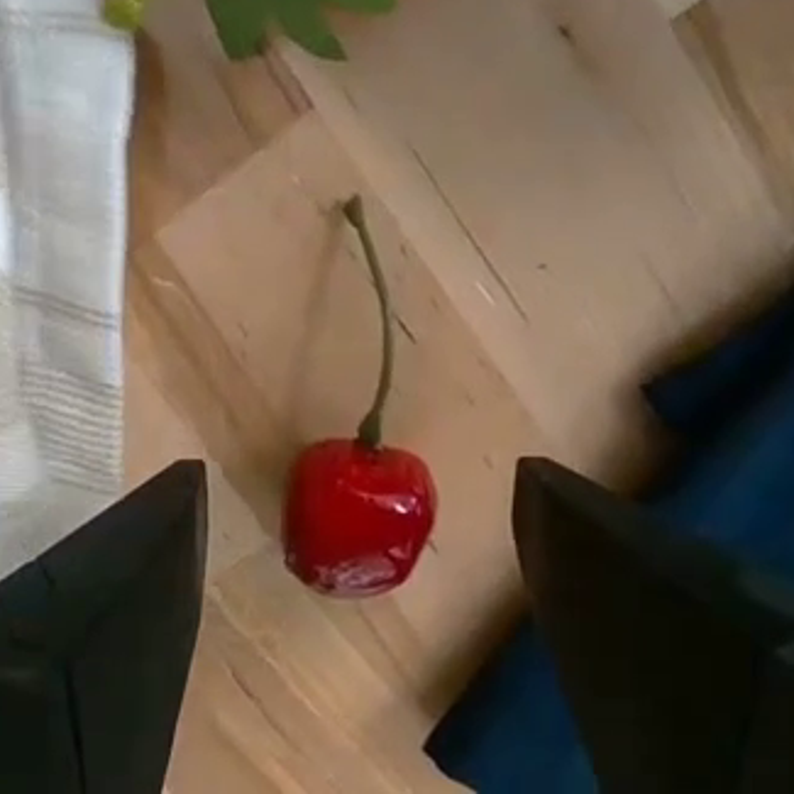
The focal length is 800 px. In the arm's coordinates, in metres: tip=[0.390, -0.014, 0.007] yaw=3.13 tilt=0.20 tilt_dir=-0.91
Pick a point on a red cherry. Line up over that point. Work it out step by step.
Red cherry: pixel (355, 514)
Going straight down, the gripper lands at: (374, 490)
Error right in the image ≈ -0.003 m
Error up in the image ≈ -0.002 m
Image right, in the arm's axes = (cos(yaw), sin(yaw)) = (cos(3.13), sin(3.13)) = (-1.000, 0.012)
Image up, in the arm's axes = (-sin(yaw), cos(yaw)) = (-0.012, -1.000)
Move = error right × image right + error up × image up = -0.003 × (-1.000, 0.012) + (-0.002) × (-0.012, -1.000) = (0.003, 0.002) m
Goal = tip + move = (0.390, -0.014) + (0.003, 0.002) = (0.393, -0.012) m
Length of the move = √(0.003² + 0.002²) = 0.004 m
Lined up before the move (within 0.02 m)? 0.004 < 0.02, so yes
